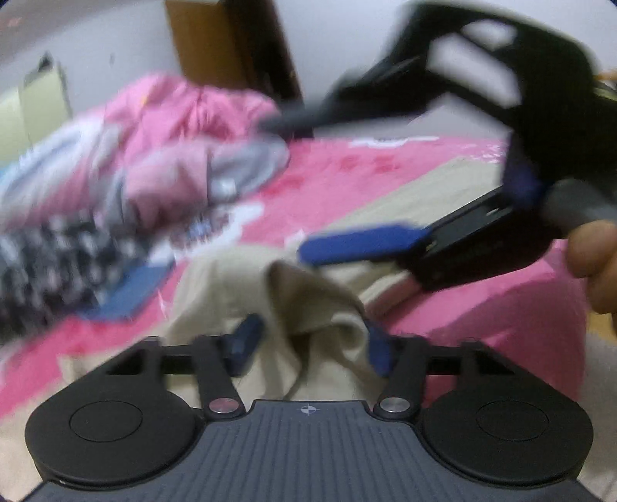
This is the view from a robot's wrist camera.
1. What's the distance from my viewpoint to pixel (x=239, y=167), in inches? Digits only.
24.0
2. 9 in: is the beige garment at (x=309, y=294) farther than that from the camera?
No
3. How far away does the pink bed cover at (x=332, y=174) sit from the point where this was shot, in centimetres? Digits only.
58.4
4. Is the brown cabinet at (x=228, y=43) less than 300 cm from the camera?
Yes
